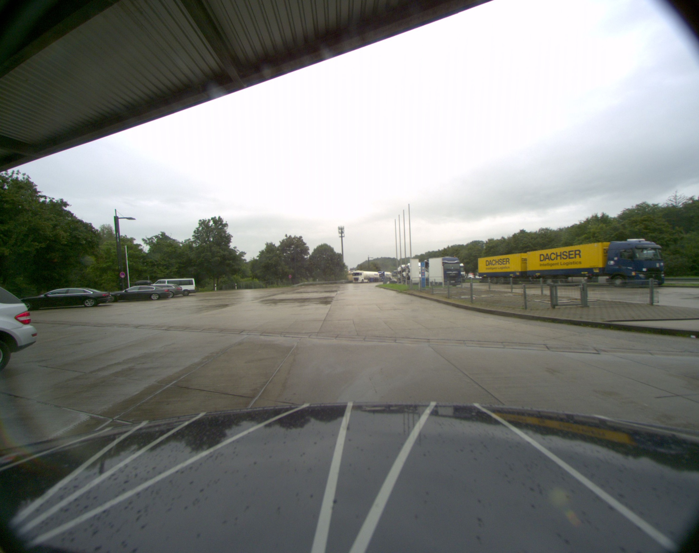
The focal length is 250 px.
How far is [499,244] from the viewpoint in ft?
183

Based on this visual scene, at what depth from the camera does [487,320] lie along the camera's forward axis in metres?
8.74

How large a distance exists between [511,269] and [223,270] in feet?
147

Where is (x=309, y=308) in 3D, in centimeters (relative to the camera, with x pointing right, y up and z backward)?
(-226, -159, -1338)

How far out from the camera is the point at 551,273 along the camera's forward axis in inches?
1038

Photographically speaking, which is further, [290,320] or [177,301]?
[177,301]

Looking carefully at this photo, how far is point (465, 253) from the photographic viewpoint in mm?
66970

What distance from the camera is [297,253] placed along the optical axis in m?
59.0

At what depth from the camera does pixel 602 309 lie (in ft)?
29.1

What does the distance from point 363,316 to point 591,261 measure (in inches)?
984

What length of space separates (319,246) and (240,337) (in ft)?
201

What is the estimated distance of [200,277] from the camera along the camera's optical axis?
1754 inches

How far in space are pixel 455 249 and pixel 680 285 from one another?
196 feet

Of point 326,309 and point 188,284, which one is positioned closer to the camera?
point 326,309

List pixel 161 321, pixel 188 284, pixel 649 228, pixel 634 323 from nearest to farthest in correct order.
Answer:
pixel 634 323 → pixel 161 321 → pixel 188 284 → pixel 649 228

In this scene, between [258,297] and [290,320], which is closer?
[290,320]

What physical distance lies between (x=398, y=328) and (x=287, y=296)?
53.8 ft

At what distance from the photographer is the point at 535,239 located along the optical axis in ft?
155

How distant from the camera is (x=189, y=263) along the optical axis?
141 ft

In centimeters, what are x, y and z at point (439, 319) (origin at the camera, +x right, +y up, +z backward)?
(331, -149, -917)

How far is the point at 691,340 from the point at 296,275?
59.5 m

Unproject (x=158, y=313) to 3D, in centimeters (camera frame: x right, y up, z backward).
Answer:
(-1026, -185, -1313)

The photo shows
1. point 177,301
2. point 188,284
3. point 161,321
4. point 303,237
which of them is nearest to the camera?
point 161,321
